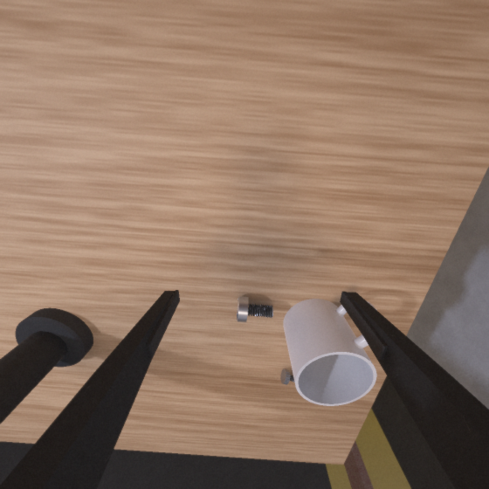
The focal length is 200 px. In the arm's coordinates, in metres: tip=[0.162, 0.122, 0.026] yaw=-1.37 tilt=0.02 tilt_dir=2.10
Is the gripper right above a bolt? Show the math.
Bolt: at (251, 310)
Going straight down, the gripper lands at: (255, 237)
Error right in the image ≈ -0.002 m
Error up in the image ≈ -0.085 m
Image right, in the arm's axes = (cos(yaw), sin(yaw)) = (cos(-1.37), sin(-1.37)) = (0.199, -0.980)
Image up, in the arm's axes = (-sin(yaw), cos(yaw)) = (0.980, 0.199)
Move = error right · image right + error up · image up = -0.002 · (0.199, -0.980) + (-0.085) · (0.980, 0.199) = (-0.084, -0.015) m
Target = tip + move = (0.162, 0.122) + (-0.084, -0.015) = (0.078, 0.107) m
Distance to move = √((-0.084)² + (-0.015)²) = 0.085 m
Lined up (within 0.02 m)? 0.085 ≥ 0.02, so no
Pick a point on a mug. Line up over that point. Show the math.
Mug: at (321, 338)
Going straight down, the gripper lands at: (255, 237)
Error right in the image ≈ 0.068 m
Error up in the image ≈ -0.084 m
Image right, in the arm's axes = (cos(yaw), sin(yaw)) = (cos(-1.37), sin(-1.37)) = (0.199, -0.980)
Image up, in the arm's axes = (-sin(yaw), cos(yaw)) = (0.980, 0.199)
Move = error right · image right + error up · image up = 0.068 · (0.199, -0.980) + (-0.084) · (0.980, 0.199) = (-0.069, -0.083) m
Target = tip + move = (0.162, 0.122) + (-0.069, -0.083) = (0.093, 0.039) m
Distance to move = √((-0.069)² + (-0.083)²) = 0.108 m
Lined up before the move (within 0.02 m)? 0.108 ≥ 0.02, so no
